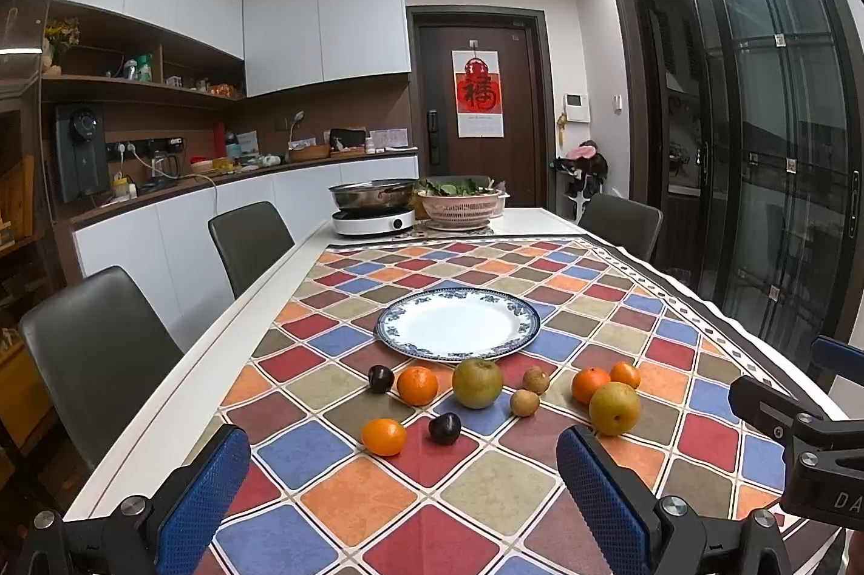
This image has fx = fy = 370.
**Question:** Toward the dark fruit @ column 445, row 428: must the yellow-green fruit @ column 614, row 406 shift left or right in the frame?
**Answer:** left

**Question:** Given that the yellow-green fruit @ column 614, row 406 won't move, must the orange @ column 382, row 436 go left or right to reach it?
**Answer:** right

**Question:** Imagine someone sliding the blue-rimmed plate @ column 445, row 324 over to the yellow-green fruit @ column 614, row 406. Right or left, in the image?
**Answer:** right

